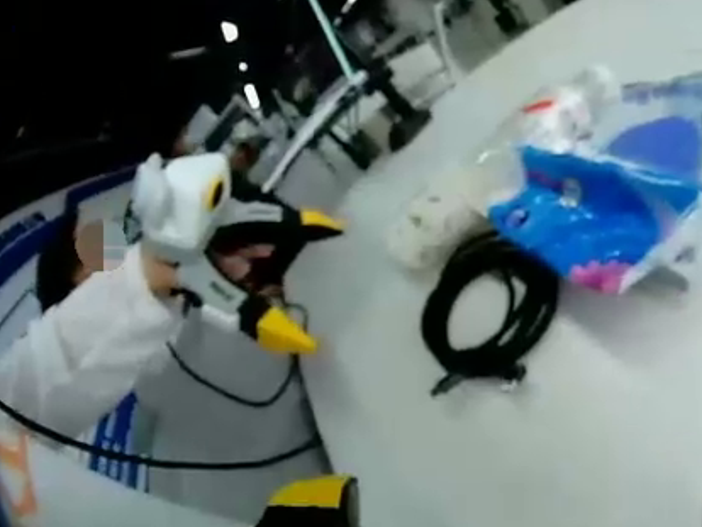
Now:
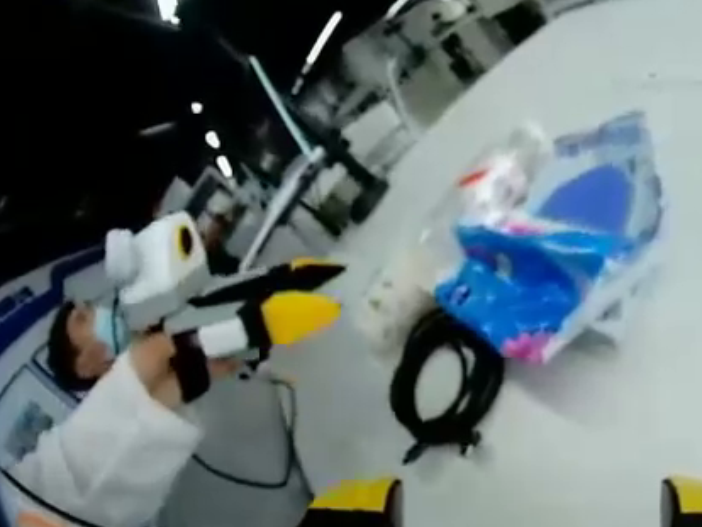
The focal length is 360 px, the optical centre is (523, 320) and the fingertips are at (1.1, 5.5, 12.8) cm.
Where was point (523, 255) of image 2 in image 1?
[597, 181]
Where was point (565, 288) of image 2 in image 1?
[643, 221]
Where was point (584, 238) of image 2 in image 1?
[661, 175]
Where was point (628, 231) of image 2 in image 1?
out of view
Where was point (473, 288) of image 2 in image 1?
[533, 213]
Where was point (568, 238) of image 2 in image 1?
[645, 172]
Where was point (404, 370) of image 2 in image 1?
[439, 296]
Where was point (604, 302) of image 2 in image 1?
[681, 242]
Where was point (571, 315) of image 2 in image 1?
[652, 247]
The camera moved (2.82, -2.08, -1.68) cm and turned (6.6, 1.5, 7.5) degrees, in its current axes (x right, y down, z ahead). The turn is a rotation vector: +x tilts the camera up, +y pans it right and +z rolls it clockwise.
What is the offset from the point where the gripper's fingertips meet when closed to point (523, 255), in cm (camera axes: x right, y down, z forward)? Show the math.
Match in image 1: (597, 181)
Lens distortion: too large to triangulate
Depth ≈ 21.7 cm
Right of the camera = (x − centre x) × depth / focal length = (523 − 523) × 21.7 / 360 = 0.0 cm
Down from the camera = (y − centre y) × depth / focal length = (255 − 320) × 21.7 / 360 = -3.9 cm
Offset = (right, down, depth) − fingertips = (0.0, -3.9, 21.7) − (1.1, 5.5, 12.8) = (-1.1, -9.4, 8.9) cm
Would closing now pinch that exact spot? no
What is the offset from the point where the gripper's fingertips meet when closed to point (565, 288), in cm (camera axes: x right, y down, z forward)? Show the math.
Match in image 1: (643, 221)
Lens distortion: too large to triangulate
Depth ≈ 19.6 cm
Right of the camera = (x − centre x) × depth / focal length = (565 − 523) × 19.6 / 360 = 2.3 cm
Down from the camera = (y − centre y) × depth / focal length = (288 − 320) × 19.6 / 360 = -1.7 cm
Offset = (right, down, depth) − fingertips = (2.3, -1.7, 19.6) − (1.1, 5.5, 12.8) = (1.2, -7.2, 6.8) cm
Would closing now pinch that exact spot? no
